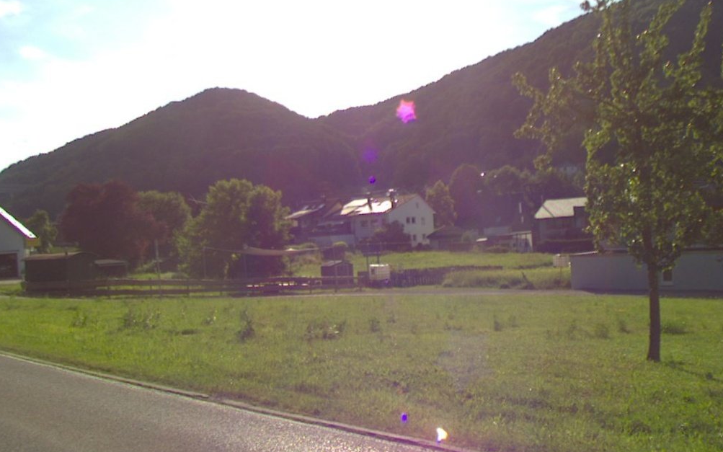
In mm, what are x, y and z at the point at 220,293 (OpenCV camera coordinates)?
(-7536, 3515, 38527)

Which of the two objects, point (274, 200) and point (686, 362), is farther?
point (274, 200)

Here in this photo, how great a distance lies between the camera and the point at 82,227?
75.7m

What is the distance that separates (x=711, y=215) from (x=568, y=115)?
2.62 metres

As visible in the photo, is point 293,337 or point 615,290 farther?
point 615,290

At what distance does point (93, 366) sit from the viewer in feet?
31.5

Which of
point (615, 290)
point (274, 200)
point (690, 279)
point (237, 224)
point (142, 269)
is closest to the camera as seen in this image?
point (690, 279)

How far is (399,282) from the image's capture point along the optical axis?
50526mm

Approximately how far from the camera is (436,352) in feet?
40.6

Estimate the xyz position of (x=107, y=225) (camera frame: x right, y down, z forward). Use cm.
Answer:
(-2638, -7, 7537)

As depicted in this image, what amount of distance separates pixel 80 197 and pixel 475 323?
6807 cm

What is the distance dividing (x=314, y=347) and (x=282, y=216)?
54.4 metres

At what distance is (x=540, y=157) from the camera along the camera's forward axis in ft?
38.2

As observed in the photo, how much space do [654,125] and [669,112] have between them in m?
1.21

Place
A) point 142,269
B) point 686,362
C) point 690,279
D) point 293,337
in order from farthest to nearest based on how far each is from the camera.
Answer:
point 142,269
point 690,279
point 293,337
point 686,362

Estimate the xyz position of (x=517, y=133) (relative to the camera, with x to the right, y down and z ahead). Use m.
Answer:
(2.52, -1.45, 11.61)

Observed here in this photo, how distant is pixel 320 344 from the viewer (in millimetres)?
13715

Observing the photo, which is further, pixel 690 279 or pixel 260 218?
pixel 260 218

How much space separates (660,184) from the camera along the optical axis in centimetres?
1184

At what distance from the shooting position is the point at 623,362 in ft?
37.5

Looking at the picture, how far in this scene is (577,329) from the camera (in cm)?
1861

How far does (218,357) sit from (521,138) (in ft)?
19.5

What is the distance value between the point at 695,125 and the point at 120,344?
402 inches
